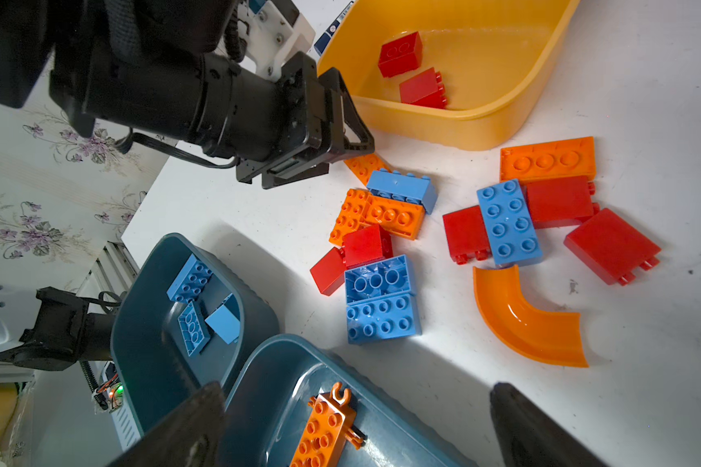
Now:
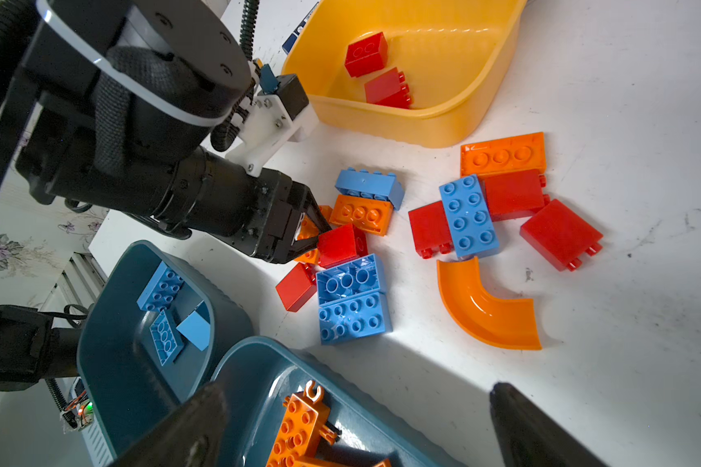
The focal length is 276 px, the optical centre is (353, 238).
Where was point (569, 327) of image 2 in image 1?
[618, 345]
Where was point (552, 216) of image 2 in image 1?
[602, 226]
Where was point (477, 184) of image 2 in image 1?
[519, 189]
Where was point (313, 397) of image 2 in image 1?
[339, 400]
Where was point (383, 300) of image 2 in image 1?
[413, 303]
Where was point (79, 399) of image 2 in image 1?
[110, 382]
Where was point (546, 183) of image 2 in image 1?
[595, 190]
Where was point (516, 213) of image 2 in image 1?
[561, 221]
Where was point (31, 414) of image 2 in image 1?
[65, 393]
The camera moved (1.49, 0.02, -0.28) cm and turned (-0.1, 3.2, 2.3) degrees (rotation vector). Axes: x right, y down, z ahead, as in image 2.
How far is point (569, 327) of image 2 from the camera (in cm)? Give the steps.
Match in image 1: (618, 345)
Lens distortion: small
Corrected for the turn = (618, 345) rotated by (0.1, -3.2, -2.3) degrees = (593, 329)
Shift in x = 593 - 569 = 24 px
Pixels from centre = 593 - 353 = 240 px
Depth = (focal length · move right - pixels from centre · move ahead) / shift = (276 · 1.49 - 240 · (-0.28)) / 24 = (411.24 - (-67.2)) / 24 = 478.44 / 24 = 19.9 cm
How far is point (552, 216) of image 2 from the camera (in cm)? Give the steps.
Match in image 1: (602, 226)
Lens distortion: small
Corrected for the turn = (602, 226) rotated by (0.1, -3.2, -2.3) degrees = (575, 217)
Shift in x = 575 - 552 = 23 px
Pixels from centre = 575 - 353 = 222 px
Depth = (focal length · move right - pixels from centre · move ahead) / shift = (276 · 1.49 - 222 · (-0.28)) / 23 = (411.24 - (-62.16)) / 23 = 473.4 / 23 = 20.6 cm
